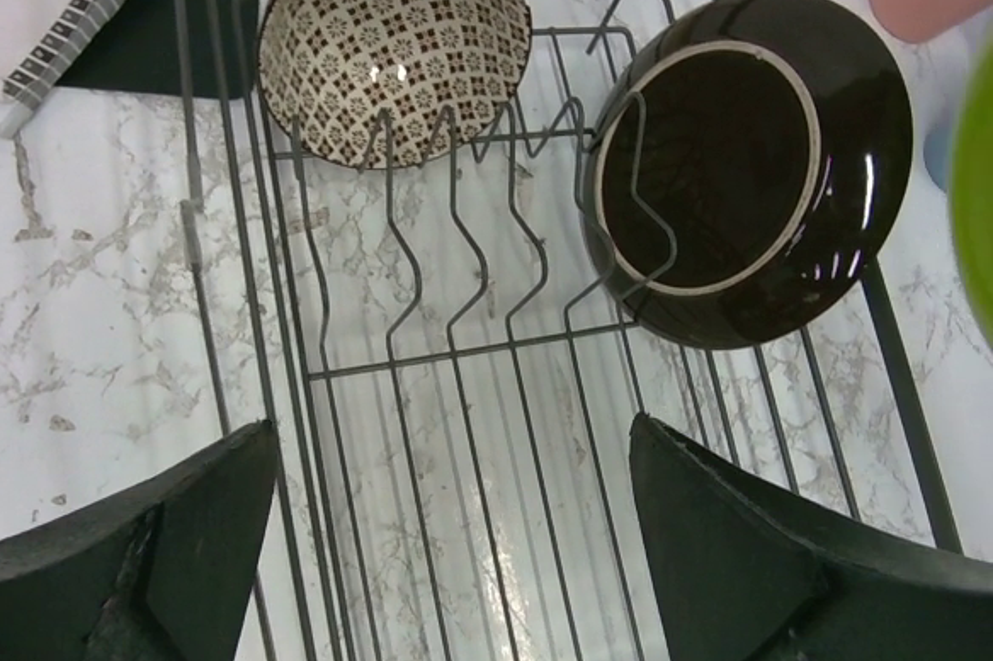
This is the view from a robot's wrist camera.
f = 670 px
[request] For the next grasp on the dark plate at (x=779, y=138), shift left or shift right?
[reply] I'd say right.
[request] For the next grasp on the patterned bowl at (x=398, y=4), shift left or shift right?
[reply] I'd say left.
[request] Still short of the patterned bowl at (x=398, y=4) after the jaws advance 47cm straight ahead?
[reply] No
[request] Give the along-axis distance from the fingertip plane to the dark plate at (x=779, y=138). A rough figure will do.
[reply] Looks like 6in.
